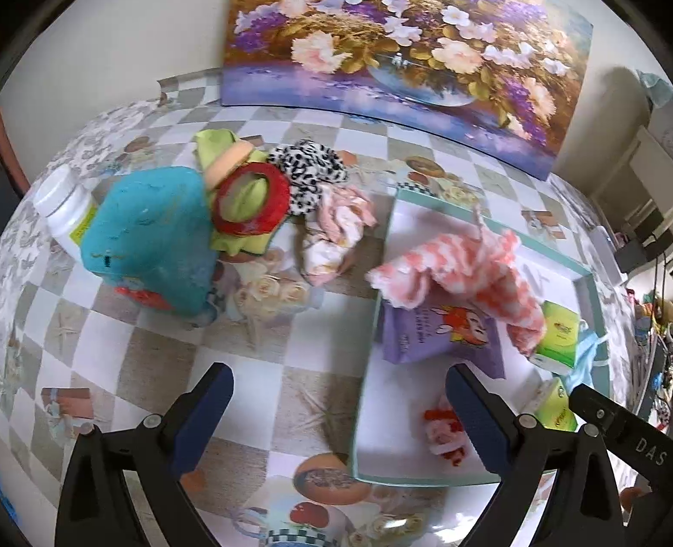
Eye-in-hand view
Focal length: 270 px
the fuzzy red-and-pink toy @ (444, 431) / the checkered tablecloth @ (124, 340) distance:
25.3cm
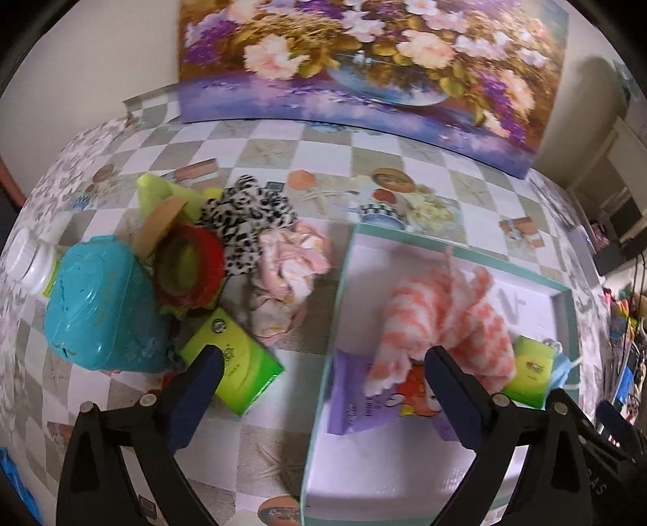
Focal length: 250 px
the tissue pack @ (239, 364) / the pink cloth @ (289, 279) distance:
6.8cm
